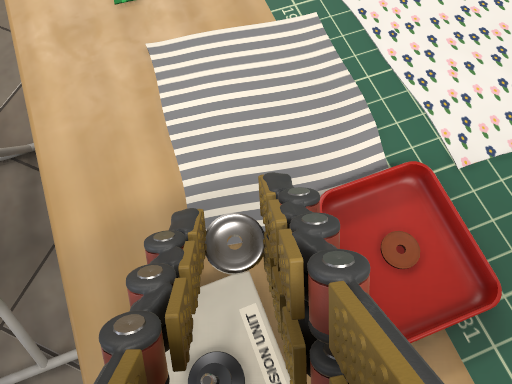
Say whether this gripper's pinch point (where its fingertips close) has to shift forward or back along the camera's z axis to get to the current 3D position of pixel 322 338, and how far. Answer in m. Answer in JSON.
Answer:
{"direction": "back", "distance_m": 0.064}

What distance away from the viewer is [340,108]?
354 millimetres

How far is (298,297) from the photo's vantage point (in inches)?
4.33

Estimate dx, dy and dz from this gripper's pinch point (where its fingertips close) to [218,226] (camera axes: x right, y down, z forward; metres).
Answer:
(-0.008, -0.006, 0.019)

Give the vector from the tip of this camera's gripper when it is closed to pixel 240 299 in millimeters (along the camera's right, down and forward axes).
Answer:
(-1, 45, 95)

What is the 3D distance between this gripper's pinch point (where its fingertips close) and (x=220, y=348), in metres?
0.11

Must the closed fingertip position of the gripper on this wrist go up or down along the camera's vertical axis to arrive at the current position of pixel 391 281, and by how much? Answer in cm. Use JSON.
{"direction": "down", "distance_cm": 4.0}

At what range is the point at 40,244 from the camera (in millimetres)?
1174

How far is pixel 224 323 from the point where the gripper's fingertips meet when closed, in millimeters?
107

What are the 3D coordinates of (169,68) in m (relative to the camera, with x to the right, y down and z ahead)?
(-0.075, -0.106, 0.369)

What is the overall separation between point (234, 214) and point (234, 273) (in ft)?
0.09

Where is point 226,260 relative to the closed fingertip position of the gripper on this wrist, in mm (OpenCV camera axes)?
(-4, 8, 13)

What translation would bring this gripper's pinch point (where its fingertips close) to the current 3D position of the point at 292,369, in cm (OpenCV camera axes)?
(1.9, 2.9, -4.8)

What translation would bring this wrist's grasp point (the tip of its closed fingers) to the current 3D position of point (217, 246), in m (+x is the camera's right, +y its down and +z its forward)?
(-0.008, 0.003, 0.015)

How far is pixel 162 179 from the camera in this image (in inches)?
12.87

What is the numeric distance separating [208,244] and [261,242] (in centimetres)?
2.3

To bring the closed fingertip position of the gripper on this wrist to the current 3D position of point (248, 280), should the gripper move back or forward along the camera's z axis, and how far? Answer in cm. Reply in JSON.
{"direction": "forward", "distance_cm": 10.0}

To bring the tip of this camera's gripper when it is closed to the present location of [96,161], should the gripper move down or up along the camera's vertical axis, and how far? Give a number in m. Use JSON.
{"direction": "up", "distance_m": 0.044}

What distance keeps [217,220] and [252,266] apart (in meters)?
0.03

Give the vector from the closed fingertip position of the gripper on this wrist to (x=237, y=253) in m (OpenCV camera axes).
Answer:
(0.001, 0.005, 0.014)
